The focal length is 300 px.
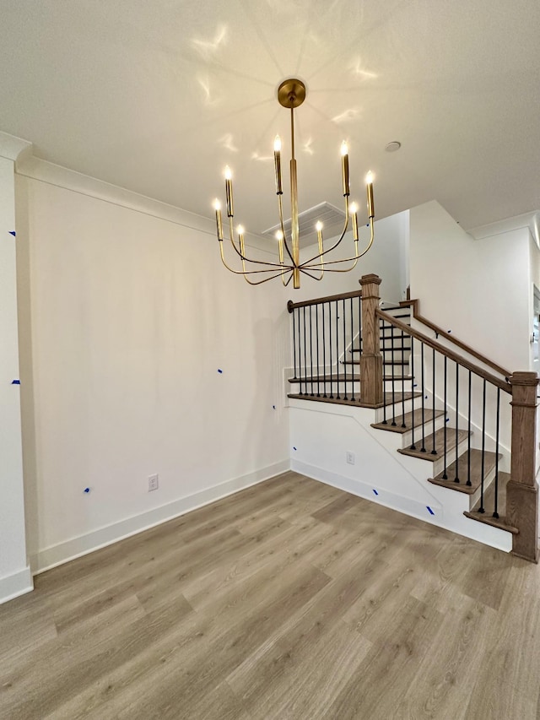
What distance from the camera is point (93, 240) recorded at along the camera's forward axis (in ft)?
7.11

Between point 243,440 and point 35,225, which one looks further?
point 243,440

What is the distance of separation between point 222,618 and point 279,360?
2385 mm

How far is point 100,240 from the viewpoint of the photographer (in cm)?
220

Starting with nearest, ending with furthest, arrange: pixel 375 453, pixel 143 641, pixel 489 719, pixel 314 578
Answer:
pixel 489 719 < pixel 143 641 < pixel 314 578 < pixel 375 453

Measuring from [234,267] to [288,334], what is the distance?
1061 millimetres

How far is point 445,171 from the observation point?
6.93 feet

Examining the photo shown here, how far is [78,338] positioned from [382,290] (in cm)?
466

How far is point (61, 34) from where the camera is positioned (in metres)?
1.18

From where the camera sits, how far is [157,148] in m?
1.85

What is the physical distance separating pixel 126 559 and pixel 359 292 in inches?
114

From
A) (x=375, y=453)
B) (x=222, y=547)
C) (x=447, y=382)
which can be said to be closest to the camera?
(x=222, y=547)

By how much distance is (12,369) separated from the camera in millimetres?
1748

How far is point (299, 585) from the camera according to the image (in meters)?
1.77

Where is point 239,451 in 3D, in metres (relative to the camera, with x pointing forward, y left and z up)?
(3.06, 0.32, -0.94)

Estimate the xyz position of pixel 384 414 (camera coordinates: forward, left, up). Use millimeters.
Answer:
(2766, -1062, -510)

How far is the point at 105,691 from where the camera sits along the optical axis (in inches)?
48.3

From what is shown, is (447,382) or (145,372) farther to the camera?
(447,382)

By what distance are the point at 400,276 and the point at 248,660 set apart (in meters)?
5.69

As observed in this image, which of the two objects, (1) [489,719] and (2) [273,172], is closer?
(1) [489,719]

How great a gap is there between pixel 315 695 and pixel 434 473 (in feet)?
5.59

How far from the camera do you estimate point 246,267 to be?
3.20 m

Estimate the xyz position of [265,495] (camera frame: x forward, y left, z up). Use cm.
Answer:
(290, 5, -133)
